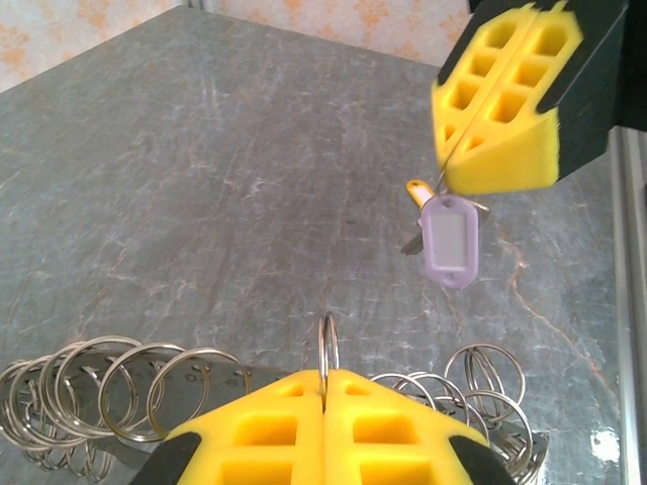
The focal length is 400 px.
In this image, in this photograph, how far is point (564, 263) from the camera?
0.349 metres

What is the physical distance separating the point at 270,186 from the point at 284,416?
1.120ft

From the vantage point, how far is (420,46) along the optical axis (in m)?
0.640

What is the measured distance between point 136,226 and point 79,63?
0.349 meters

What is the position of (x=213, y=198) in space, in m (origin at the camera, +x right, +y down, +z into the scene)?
(-0.101, -0.043, 0.383)

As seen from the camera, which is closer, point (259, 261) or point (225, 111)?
point (259, 261)

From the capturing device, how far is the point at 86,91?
501 mm

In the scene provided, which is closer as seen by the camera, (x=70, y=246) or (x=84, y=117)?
(x=70, y=246)

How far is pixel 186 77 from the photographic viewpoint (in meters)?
0.535

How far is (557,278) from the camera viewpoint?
33.8 cm

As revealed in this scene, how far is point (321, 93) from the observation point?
1.711 ft

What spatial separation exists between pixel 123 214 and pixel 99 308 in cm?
10.1

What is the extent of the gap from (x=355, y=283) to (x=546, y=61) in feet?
0.729

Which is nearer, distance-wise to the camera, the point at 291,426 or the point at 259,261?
the point at 291,426

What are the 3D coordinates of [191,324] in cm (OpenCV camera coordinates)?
(-9.4, 6.1, 29.5)

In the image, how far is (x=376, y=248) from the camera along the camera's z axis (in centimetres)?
35.2

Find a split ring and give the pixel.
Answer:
(328, 344)

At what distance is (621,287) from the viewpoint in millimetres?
334
